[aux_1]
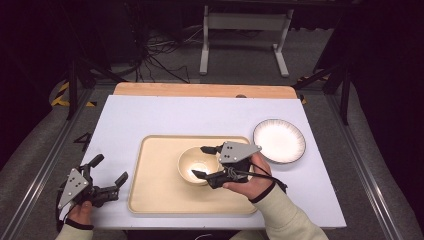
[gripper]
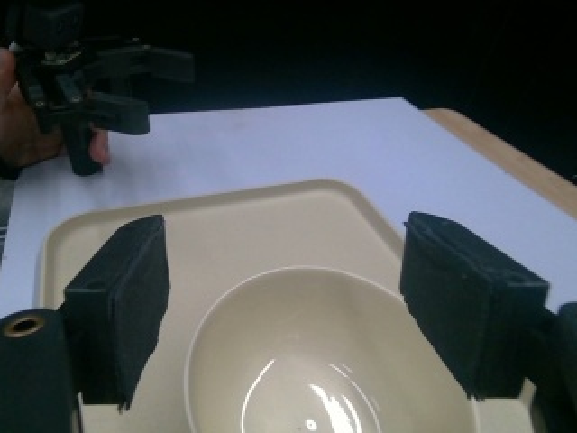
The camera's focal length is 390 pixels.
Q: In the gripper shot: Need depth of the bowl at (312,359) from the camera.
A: about 23.9 centimeters
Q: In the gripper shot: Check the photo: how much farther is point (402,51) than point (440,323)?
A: about 112.9 centimeters
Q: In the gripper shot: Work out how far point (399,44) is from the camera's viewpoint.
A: about 119.4 centimeters
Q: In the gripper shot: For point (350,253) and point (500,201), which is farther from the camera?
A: point (500,201)
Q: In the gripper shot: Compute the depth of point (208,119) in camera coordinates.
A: about 46.9 centimeters
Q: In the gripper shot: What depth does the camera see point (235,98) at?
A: about 108.7 centimeters
